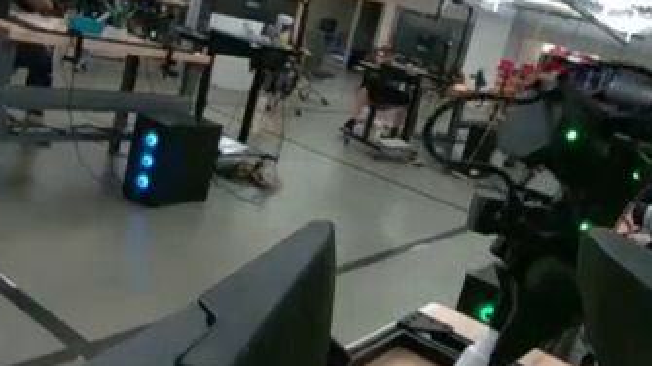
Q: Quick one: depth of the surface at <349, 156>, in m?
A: about 5.587 m
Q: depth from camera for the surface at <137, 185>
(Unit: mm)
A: about 3783 mm
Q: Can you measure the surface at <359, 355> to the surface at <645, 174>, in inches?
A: about 17.1 in
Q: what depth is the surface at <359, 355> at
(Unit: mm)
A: about 795 mm
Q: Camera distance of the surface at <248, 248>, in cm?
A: about 350.1 cm
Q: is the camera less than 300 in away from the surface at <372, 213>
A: yes
